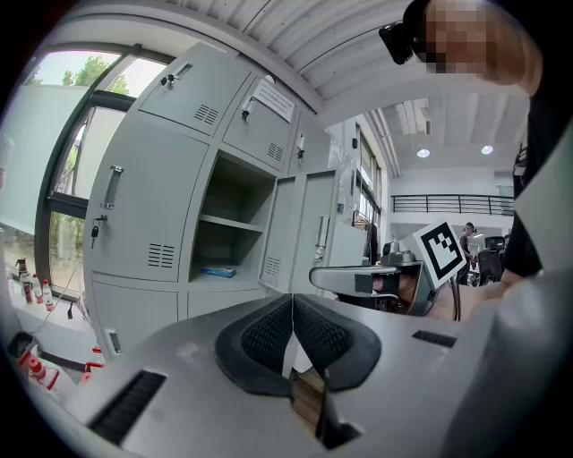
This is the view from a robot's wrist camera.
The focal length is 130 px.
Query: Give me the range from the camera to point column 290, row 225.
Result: 444 mm
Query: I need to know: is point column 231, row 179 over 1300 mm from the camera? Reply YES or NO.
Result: NO
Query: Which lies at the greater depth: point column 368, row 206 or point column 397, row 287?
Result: point column 368, row 206
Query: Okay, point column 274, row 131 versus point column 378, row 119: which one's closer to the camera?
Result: point column 274, row 131
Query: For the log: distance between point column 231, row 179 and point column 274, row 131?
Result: 319 mm
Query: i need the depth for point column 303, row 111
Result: 605 mm
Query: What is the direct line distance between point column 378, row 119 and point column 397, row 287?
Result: 4739 mm
